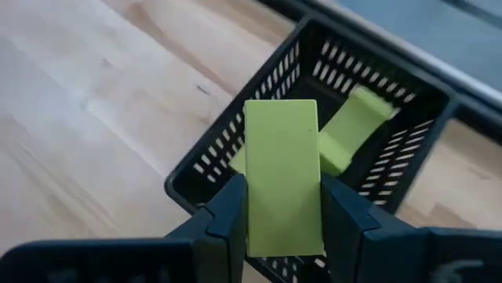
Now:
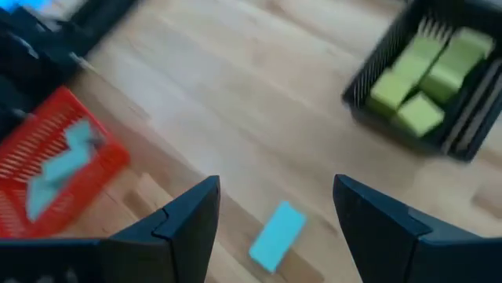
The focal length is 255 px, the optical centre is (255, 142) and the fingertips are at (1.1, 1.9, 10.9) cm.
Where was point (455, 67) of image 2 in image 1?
[343, 142]
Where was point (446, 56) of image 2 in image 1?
[336, 121]
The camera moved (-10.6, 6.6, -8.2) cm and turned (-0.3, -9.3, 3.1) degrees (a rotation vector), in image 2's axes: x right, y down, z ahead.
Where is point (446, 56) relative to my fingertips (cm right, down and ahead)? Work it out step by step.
Match in image 1: (336, 121)
Lens distortion: small
With the camera's turn undone = (336, 121) rotated by (0.3, 9.3, -3.1) degrees = (383, 112)
Shift in x = 383 − 446 = -63 px
Pixels from centre = 383 − 255 = 128 px
Depth = (focal length × move right − pixels from centre × move ahead) / shift = (255 × (-10.6) − 128 × (-8.2)) / (-63) = (-2703 − (-1049.6)) / (-63) = -1653.4 / (-63) = 26.2 cm
Right of the camera ≈ 19.9 cm
Down from the camera ≈ -8.9 cm
Offset = (right, down, depth) − fingertips = (19.9, -8.9, 26.2) − (1.1, 1.9, 10.9) = (18.8, -10.8, 15.3) cm
Is that point where the fingertips would close? no
